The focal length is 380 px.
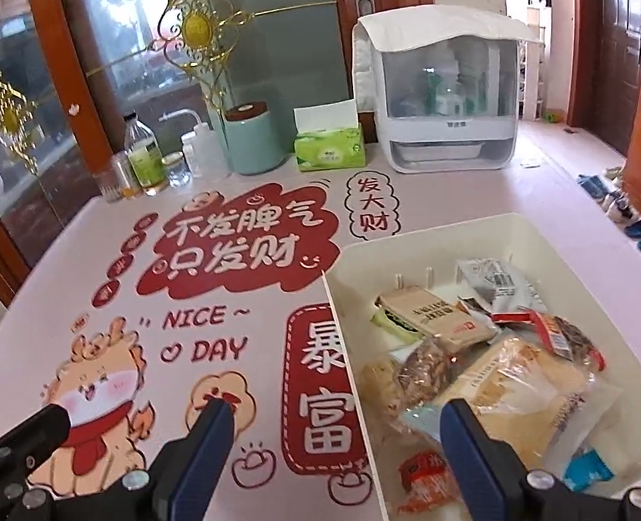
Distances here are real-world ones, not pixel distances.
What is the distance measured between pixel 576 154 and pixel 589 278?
246.1cm

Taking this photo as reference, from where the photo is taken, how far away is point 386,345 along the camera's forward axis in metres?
0.383

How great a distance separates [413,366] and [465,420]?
0.656 feet

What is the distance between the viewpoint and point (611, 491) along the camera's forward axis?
0.203m

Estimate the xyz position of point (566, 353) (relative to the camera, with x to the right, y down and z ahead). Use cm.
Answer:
(20.3, 7.2, 25.6)

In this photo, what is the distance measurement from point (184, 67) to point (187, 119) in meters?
0.126

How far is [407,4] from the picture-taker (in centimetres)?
60.5

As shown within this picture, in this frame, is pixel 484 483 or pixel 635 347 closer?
pixel 484 483

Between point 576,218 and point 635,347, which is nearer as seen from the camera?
point 635,347

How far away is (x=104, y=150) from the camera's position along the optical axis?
812 millimetres

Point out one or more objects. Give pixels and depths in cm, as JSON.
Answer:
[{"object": "green label", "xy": [143, 153], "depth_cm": 74.4}]

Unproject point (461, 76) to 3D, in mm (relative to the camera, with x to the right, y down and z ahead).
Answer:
(229, -316, 549)

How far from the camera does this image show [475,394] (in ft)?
0.831

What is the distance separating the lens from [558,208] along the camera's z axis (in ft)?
1.750

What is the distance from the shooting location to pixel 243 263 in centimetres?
54.2

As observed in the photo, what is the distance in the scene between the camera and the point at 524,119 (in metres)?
2.759

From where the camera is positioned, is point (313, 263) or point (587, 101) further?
point (587, 101)

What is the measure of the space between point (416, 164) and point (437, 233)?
30.5 cm
